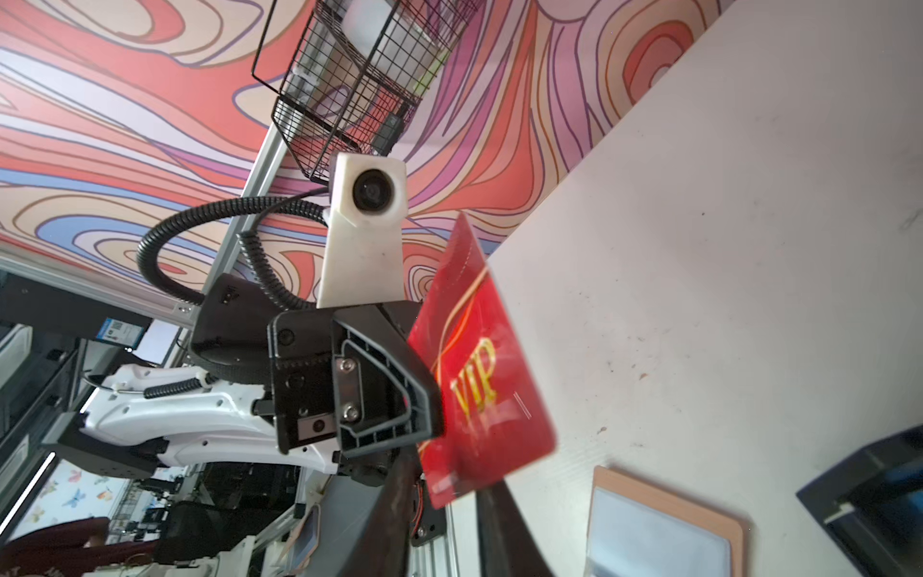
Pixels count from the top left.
fingers-to-red VIP card vertical offset, gripper frame (cm) ... 3 up
the red VIP card depth (cm) ... 8
the red VIP card side relative to gripper (left/right) ... right
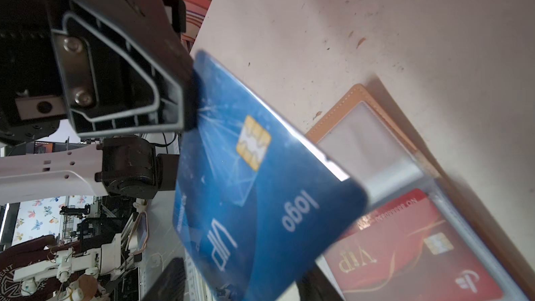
fingers-to-blue card at (268, 202) vertical offset, gripper frame (cm) ... 5 up
the blue card at (268, 202) depth (cm) ... 6
the sleeved red card at (404, 266) side relative to gripper (left/right) ... right
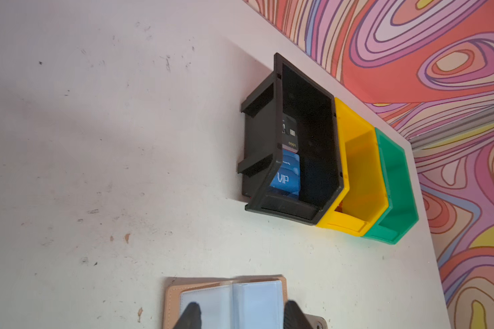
fingers-to-black bin at (288, 95) vertical offset, gripper frame (cm) ... 6 up
the black bin at (288, 95) depth (cm) ... 33
the yellow bin at (361, 203) side relative to gripper (left/right) ... right
